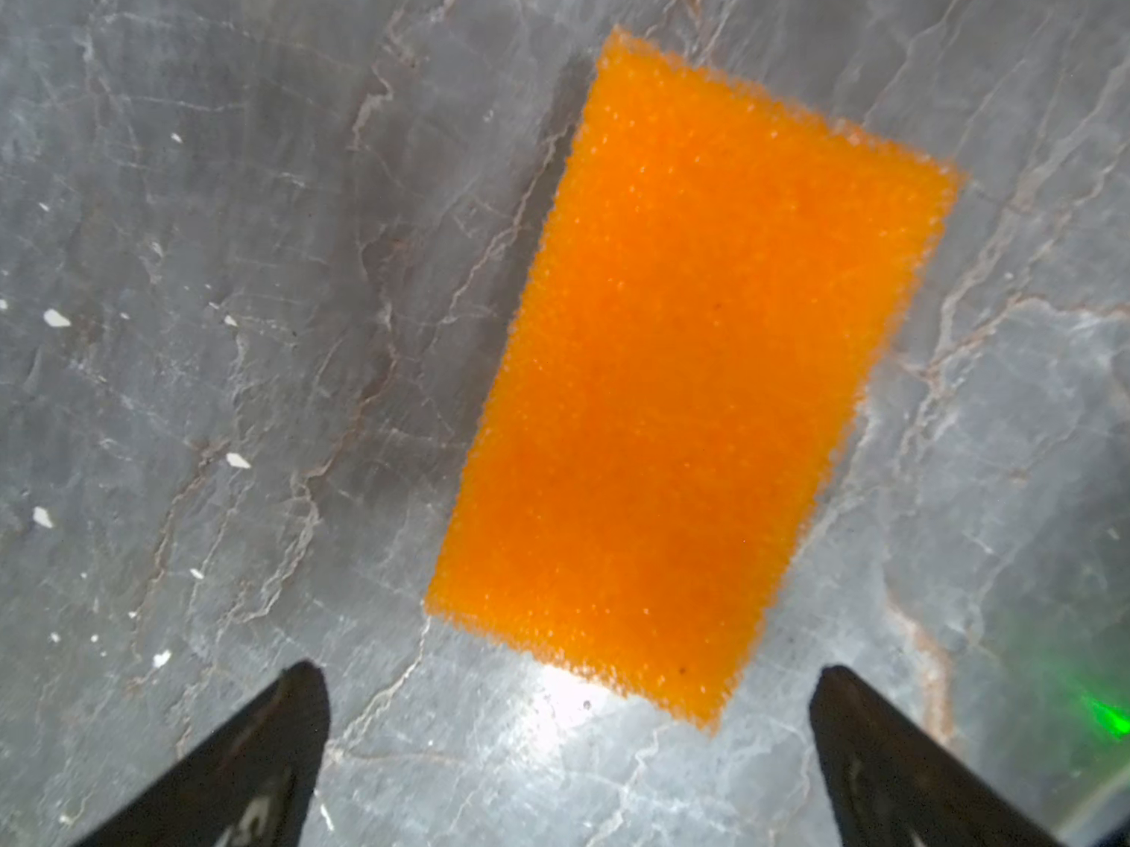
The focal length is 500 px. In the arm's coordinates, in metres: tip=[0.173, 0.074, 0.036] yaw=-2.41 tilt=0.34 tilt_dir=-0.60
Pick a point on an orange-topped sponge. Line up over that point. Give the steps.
Orange-topped sponge: at (740, 234)
Spot straight below the gripper: (586, 643)
Gap right in the image: about 0.029 m
Gap up in the image: about 0.079 m
Image right, in the arm's axes = (cos(yaw), sin(yaw)) = (cos(-2.41), sin(-2.41)) = (-0.744, -0.668)
Image up, in the arm's axes = (-sin(yaw), cos(yaw)) = (0.668, -0.744)
Move = gap right * image right + gap up * image up = 0.029 * (-0.744, -0.668) + 0.079 * (0.668, -0.744) = (0.031, -0.078) m
New position = tip + move = (0.173, 0.074) + (0.031, -0.078) = (0.204, -0.004) m
Distance to move = sqrt(0.031^2 + (-0.078)^2) = 0.084 m
Already lined up (within 0.02 m)? 0.084 >= 0.02, so no
